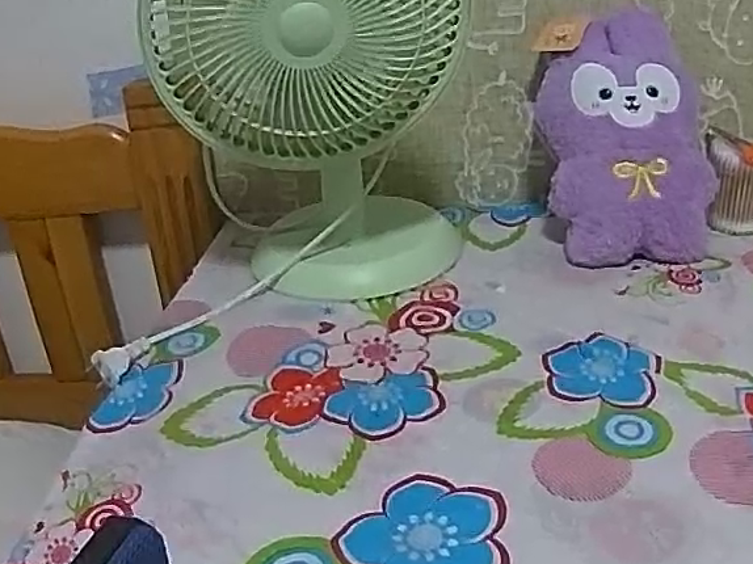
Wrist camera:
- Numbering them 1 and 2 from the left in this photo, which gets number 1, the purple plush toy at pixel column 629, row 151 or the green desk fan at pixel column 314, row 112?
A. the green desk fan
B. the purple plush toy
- A
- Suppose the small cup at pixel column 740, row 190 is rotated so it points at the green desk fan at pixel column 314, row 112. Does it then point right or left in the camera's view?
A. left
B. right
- A
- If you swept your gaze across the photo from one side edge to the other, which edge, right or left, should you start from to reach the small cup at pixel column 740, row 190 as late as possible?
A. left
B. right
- A
